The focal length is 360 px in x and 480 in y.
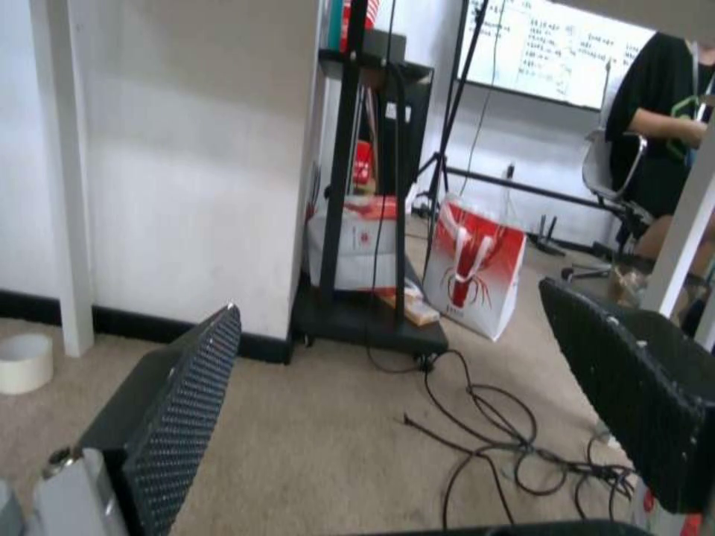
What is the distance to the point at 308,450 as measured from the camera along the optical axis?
2.231ft

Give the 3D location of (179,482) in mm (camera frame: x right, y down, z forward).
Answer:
(-40, 35, 80)

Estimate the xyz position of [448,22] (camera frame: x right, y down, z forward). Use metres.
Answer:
(0.646, -1.338, 2.563)

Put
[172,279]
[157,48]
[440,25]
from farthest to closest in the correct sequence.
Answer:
[440,25] → [172,279] → [157,48]

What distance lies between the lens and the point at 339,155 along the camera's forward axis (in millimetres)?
889

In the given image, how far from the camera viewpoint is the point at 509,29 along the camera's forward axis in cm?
238.8

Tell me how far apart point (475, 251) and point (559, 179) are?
2.192 metres

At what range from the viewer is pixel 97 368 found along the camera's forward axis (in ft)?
2.429

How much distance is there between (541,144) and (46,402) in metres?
3.155

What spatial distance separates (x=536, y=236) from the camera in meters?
3.001

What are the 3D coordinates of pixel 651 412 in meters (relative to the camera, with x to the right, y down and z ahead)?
(0.062, 0.022, 0.075)

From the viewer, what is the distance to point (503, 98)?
276.0 cm

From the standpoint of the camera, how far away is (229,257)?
2.668 feet

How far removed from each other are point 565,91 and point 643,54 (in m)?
0.869

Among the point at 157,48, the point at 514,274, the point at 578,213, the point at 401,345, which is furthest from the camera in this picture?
the point at 578,213

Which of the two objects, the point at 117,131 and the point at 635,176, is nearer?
the point at 117,131

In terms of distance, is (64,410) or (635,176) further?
(635,176)

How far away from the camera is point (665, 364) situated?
0.075 m

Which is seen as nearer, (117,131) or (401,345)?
(117,131)

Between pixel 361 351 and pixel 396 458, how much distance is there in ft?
1.075

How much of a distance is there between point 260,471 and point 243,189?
0.430m

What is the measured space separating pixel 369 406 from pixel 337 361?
158 millimetres

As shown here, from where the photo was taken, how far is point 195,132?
74.5cm
